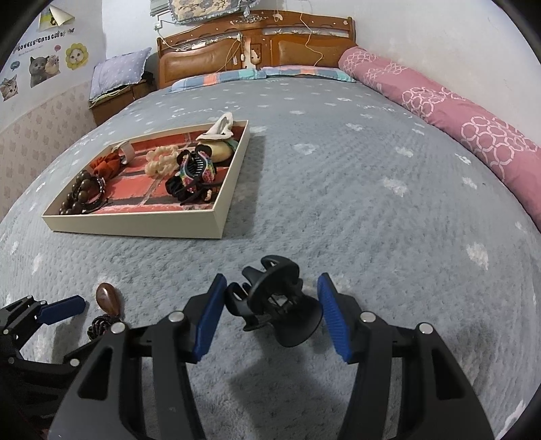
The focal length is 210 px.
What's the camera's distance to the cream tray near (x=135, y=230)?
=> 0.182m
The pendant near (x=108, y=298) is how far from the camera?
=> 0.130m
distance from the cream tray near (x=135, y=230) to the pendant near (x=108, y=298)?
=> 0.077m
How far into the scene is the point at (x=168, y=93), counting from the camera?
=> 1.110m
Find the depth of the point at (x=158, y=64).
=> 1.293m
How distant is the point at (x=158, y=64) from the point at (x=200, y=88)?
=> 0.871m
Which one's nearer, the point at (x=102, y=187) or the point at (x=415, y=220)?
=> the point at (x=415, y=220)
Depth of the point at (x=335, y=115) from the viewer?
=> 0.443m
